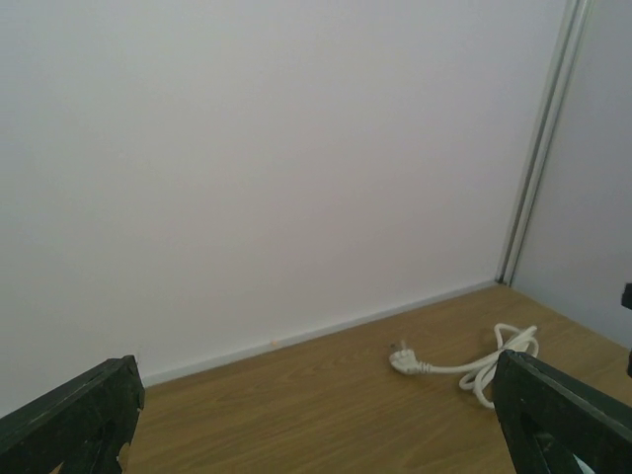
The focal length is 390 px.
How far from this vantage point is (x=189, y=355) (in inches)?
20.57

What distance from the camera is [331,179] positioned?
1.726 feet

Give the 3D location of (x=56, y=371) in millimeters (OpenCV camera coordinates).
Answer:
(-297, 151, 442)

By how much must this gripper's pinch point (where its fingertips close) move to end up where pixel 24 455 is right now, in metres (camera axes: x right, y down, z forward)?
(-0.046, 0.000, -0.035)

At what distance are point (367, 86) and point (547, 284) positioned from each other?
1.784ft

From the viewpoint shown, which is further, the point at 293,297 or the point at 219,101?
the point at 293,297

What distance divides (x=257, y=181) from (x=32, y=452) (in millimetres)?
426

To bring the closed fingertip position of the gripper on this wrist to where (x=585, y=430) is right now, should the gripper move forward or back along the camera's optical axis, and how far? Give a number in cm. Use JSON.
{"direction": "back", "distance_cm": 3.2}

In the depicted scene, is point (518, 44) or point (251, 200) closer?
point (251, 200)

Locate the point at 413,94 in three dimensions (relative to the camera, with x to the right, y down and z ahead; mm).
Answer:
(138, -205, 538)

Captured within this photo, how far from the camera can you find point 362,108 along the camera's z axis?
19.97 inches

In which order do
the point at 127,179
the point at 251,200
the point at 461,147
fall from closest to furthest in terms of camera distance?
the point at 127,179 < the point at 251,200 < the point at 461,147

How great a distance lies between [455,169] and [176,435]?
1.810ft

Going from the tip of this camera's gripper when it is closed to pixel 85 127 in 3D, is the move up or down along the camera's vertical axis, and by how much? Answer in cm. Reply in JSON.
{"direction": "up", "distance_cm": 14.2}

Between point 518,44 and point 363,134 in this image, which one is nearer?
point 363,134

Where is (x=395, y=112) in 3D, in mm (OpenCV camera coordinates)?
(112, -179, 535)

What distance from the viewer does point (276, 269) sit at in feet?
1.765

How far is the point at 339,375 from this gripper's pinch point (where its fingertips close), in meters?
0.441

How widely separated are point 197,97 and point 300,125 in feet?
0.415

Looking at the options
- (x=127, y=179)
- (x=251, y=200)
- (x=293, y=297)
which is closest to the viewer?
(x=127, y=179)

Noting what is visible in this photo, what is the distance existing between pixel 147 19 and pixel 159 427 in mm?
415

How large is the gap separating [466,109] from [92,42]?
506 mm

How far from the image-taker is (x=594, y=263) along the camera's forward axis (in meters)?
0.670

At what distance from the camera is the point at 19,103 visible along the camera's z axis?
0.335 metres

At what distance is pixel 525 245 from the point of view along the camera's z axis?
0.784 metres

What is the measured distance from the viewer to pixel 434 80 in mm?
547

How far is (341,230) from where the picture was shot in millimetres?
569
